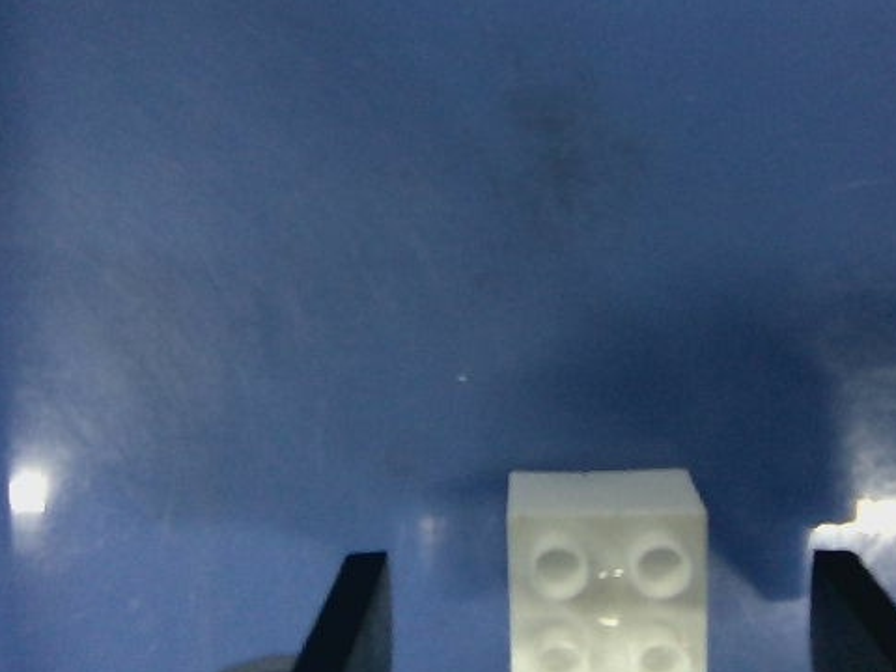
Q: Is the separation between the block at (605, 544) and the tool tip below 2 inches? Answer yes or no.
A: Yes
